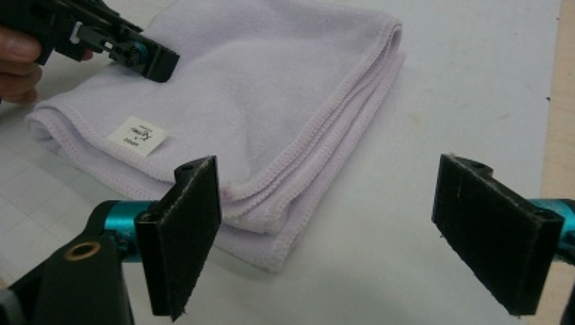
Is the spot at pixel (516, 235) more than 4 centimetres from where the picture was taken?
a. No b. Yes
b.
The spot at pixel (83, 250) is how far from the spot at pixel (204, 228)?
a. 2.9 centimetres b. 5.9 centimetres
a.
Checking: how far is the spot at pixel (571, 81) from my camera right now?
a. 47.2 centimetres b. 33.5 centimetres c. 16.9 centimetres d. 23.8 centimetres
d.
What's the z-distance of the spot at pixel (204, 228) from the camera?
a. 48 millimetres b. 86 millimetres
b.
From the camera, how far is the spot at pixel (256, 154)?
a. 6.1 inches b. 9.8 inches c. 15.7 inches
a.
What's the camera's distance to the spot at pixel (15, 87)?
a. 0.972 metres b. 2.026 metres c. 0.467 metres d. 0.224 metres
d.
